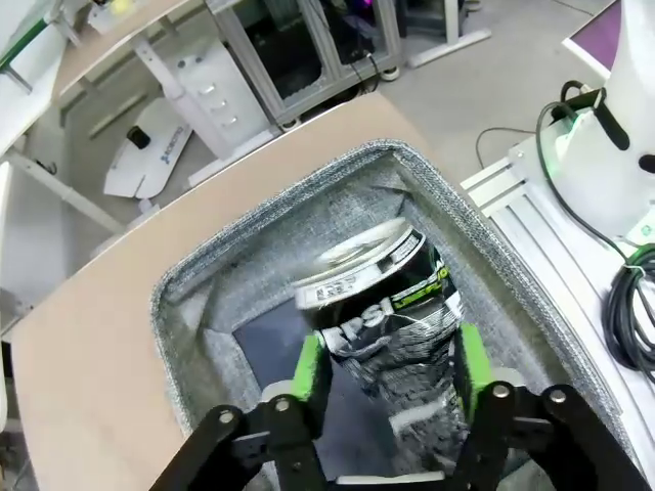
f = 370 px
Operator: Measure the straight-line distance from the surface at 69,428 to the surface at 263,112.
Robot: roughly 1345 mm
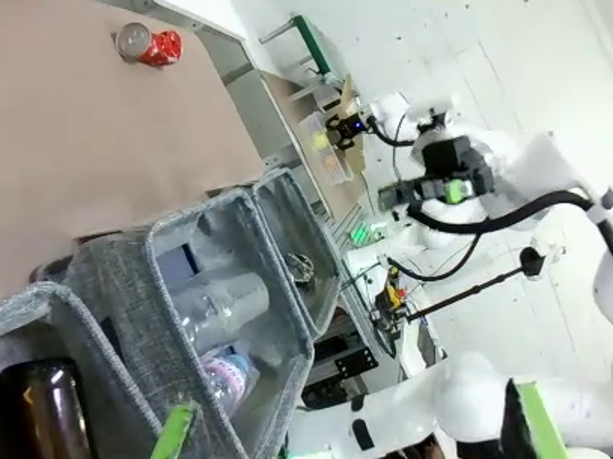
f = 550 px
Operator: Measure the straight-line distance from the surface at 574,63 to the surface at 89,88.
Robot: roughly 3279 mm
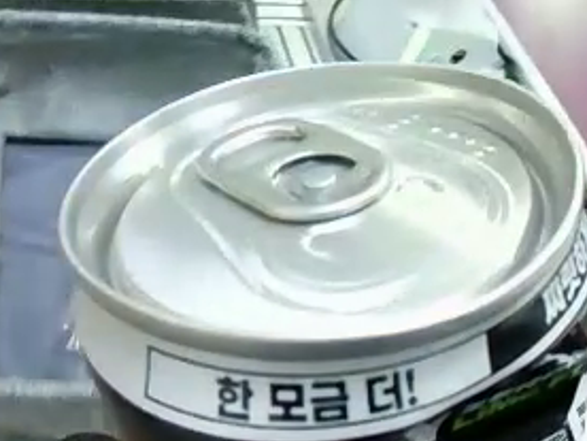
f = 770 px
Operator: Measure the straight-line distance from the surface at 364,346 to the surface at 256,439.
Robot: roughly 14 mm
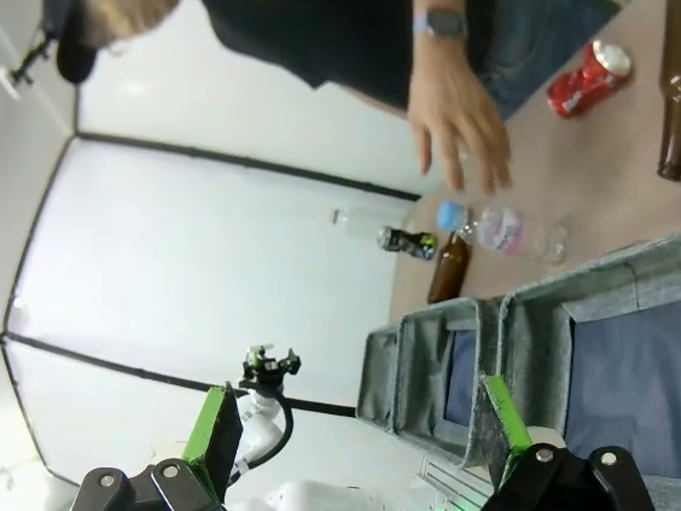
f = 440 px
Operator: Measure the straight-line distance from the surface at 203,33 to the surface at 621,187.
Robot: roughly 1320 mm
